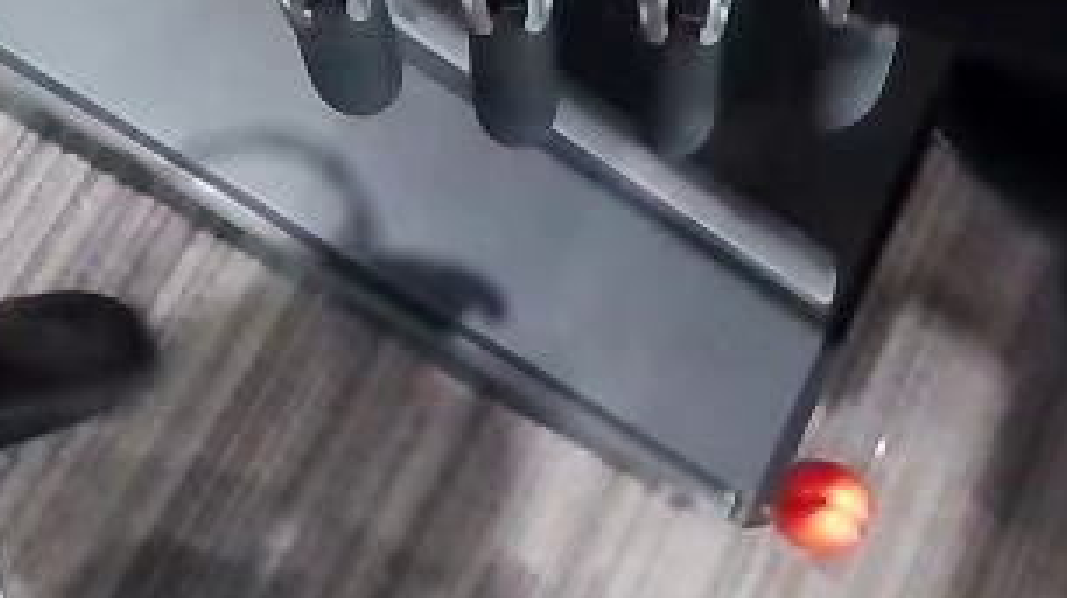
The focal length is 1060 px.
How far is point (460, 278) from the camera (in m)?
0.513
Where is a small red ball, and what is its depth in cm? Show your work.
Pixel: (820, 505)
Edge pixels: (804, 549), (845, 468)
Apparent span = √((845 - 804)² + (549 - 468)²) = 91 px
Physical span ≈ 6.0 cm
Distance = focal length × physical span / apparent span = 1060 × 6.0 / 91 = 69.9 cm
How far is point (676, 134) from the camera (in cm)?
18.7
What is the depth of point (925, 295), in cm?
77.0
